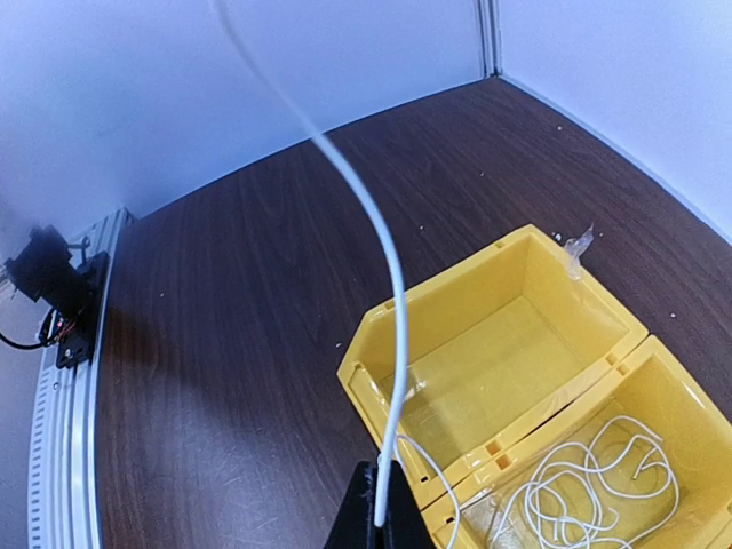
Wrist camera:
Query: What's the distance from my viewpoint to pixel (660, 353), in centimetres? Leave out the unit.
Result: 18.5
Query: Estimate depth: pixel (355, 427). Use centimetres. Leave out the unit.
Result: 28.3
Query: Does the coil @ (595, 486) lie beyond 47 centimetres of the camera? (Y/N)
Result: N.
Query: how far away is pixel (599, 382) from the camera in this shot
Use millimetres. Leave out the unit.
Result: 187
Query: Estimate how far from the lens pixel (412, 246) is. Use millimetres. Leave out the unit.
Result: 389
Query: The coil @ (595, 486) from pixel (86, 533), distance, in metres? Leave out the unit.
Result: 0.445
